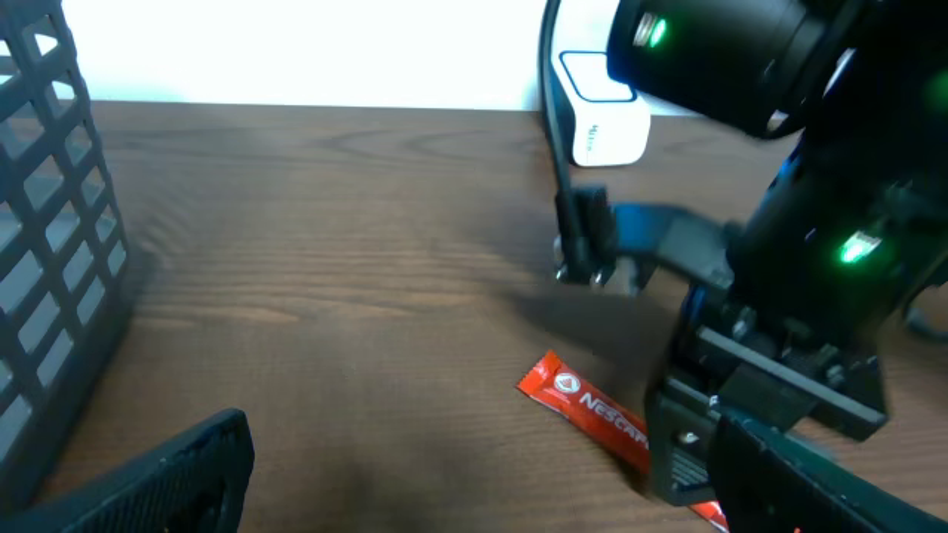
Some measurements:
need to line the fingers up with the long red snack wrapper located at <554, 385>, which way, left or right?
It's right for the long red snack wrapper located at <554, 385>.
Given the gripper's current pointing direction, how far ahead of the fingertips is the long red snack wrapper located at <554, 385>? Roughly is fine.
6 in more.
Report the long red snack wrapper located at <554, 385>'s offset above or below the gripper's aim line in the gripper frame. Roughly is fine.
The up/down move of the end effector in its own frame that lines it up with the long red snack wrapper located at <554, 385> is 4 in down.
